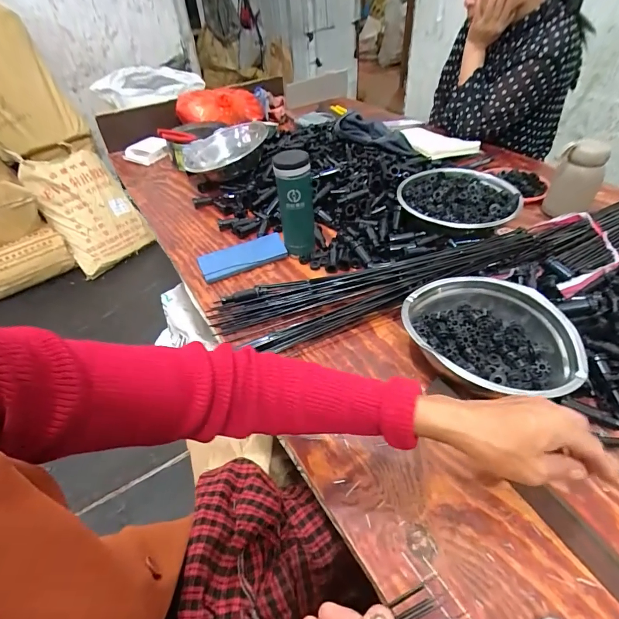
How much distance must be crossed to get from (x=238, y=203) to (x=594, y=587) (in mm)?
879

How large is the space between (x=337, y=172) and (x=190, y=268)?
1.286ft

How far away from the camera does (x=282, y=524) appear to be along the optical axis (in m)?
0.517

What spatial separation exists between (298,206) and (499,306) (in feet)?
1.190

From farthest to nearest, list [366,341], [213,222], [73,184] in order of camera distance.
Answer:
[73,184] > [213,222] > [366,341]

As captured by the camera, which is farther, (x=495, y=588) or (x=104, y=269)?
(x=104, y=269)

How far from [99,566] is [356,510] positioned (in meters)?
0.254

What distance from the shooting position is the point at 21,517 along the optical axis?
0.180m

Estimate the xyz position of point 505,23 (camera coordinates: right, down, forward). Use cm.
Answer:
(47.8, -69.7, 90.1)

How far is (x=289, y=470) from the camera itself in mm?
803

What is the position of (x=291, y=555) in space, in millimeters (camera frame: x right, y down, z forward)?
(-26, 355, 534)

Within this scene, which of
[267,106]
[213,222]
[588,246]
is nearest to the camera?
[588,246]

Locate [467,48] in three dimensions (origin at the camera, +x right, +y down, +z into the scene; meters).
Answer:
(0.403, -0.668, 0.947)

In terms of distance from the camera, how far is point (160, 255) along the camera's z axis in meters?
2.413

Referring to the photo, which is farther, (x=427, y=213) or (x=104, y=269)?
(x=104, y=269)

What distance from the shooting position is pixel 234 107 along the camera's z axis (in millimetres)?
1465

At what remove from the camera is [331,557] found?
1.770ft

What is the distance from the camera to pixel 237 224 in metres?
0.822

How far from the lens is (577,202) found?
731 mm

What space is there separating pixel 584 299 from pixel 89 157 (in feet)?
8.962

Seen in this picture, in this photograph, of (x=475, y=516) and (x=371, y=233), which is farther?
(x=371, y=233)

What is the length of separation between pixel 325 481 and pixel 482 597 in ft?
0.569

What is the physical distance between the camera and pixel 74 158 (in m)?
2.290
